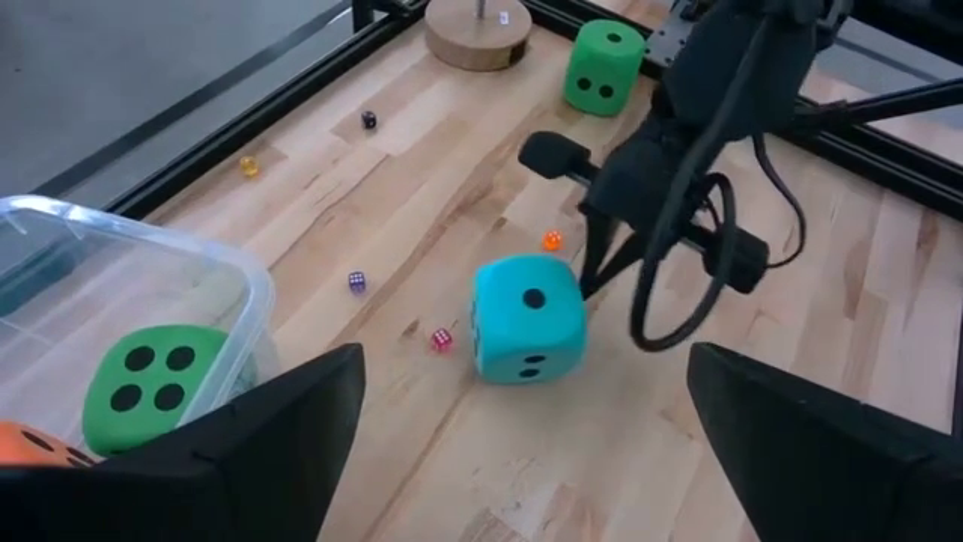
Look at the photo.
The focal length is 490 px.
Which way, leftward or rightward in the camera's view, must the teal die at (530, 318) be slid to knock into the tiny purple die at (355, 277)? leftward
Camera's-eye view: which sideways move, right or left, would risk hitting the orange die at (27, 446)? left
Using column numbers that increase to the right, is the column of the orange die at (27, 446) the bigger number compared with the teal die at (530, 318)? no
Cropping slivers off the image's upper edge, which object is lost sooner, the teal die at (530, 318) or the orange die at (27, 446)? the teal die
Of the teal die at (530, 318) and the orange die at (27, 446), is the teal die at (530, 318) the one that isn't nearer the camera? yes
